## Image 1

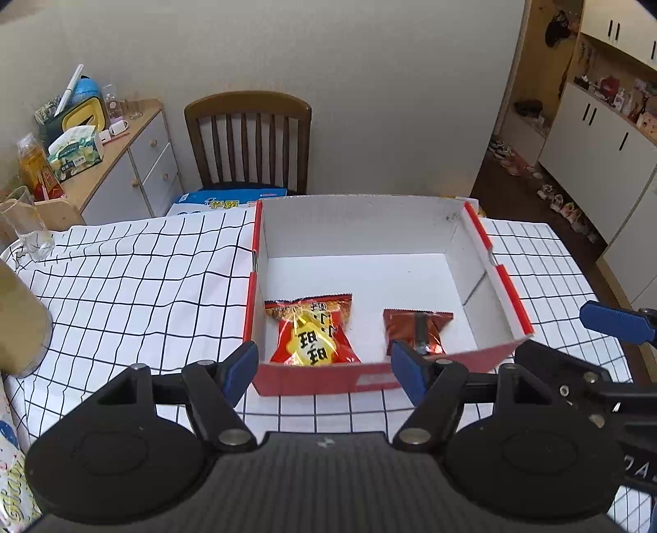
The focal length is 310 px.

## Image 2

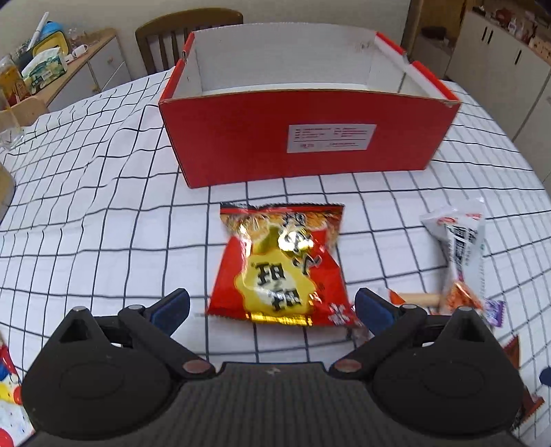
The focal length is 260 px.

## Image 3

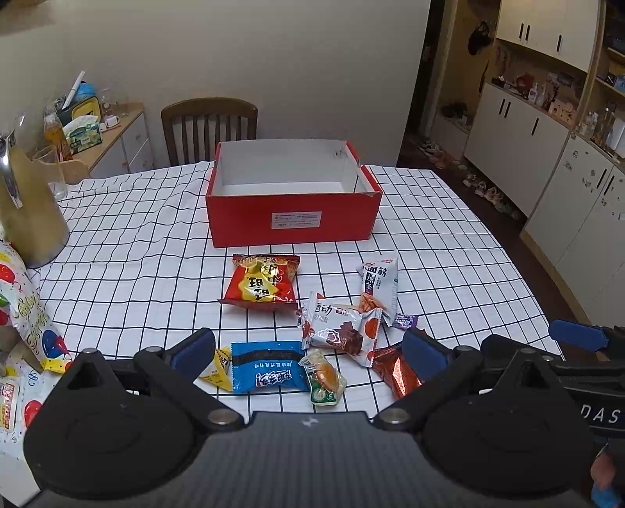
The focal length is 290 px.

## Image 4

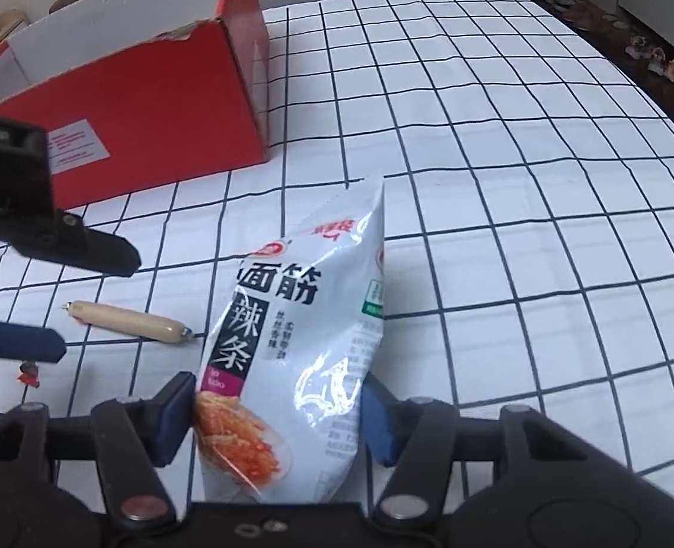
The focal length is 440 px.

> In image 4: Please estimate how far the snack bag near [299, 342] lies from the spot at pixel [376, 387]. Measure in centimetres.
2.7 centimetres
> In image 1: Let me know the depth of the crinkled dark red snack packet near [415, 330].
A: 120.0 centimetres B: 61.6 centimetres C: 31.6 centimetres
C
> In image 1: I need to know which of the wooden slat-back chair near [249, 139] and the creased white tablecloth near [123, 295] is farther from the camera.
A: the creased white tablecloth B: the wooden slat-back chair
B
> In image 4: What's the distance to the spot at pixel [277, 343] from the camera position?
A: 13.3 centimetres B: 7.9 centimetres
A
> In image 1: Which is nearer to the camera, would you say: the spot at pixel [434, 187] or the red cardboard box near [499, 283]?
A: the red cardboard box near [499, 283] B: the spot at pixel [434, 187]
A
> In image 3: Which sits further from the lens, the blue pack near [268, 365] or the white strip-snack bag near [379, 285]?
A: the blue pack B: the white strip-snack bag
B
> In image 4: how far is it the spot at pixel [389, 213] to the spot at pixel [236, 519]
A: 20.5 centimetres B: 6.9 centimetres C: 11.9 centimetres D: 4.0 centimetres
A
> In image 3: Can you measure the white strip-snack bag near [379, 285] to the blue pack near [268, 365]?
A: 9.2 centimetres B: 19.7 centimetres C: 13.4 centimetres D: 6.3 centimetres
B
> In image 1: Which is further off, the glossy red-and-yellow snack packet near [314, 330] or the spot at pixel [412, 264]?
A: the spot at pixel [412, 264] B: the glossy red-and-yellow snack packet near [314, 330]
A
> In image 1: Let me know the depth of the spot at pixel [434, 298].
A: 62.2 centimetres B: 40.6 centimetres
B
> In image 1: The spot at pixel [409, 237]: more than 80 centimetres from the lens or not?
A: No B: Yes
A
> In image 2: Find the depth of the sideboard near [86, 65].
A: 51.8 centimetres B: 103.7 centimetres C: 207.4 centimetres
A
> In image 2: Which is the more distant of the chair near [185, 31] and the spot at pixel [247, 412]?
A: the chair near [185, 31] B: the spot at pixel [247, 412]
A
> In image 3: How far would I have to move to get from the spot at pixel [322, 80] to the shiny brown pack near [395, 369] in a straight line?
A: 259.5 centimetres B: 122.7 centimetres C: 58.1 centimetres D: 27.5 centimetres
B
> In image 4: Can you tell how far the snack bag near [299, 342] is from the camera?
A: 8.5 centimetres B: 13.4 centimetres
B
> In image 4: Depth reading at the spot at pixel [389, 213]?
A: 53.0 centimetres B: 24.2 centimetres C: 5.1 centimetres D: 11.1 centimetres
B
